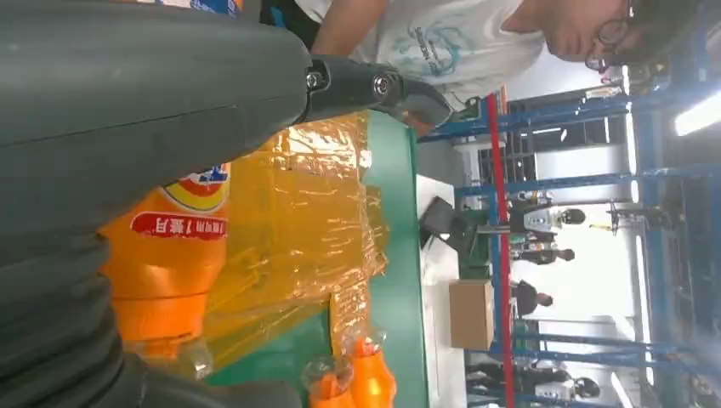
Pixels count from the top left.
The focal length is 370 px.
How far from the camera would you say pixel column 155, row 235 is? Measure in cm.
19.4 centimeters
Let me know the depth of pixel column 154, row 262. Measure in cm.
19.7 centimeters
Give me the depth of pixel column 150, row 227. Measure in cm.
19.2 centimeters
Between pixel column 220, row 355 and pixel column 360, row 355, which is further from where the shot was taken?
pixel column 360, row 355
How far from the camera would you say pixel column 180, row 326 is? Measure in cm.
21.0 centimeters
